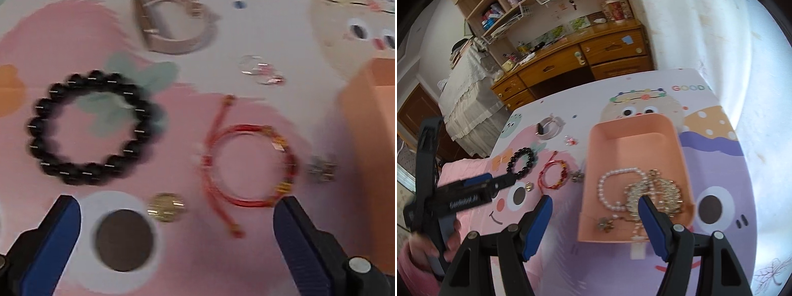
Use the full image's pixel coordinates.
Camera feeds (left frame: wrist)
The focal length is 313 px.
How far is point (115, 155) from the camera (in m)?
0.202
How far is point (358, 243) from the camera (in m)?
0.189
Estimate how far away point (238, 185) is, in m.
0.207
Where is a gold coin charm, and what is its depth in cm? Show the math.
Position in the image: (168, 207)
Endpoints: (148, 212), (185, 203)
Size in pixels = √((185 − 148)² + (212 − 203)²) = 38 px
Actual size ≈ 2.5 cm
Depth = focal length × actual size / size in pixels = 313 × 2.5 / 38 = 20.6 cm
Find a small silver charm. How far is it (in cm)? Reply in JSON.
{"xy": [322, 168], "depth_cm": 21.3}
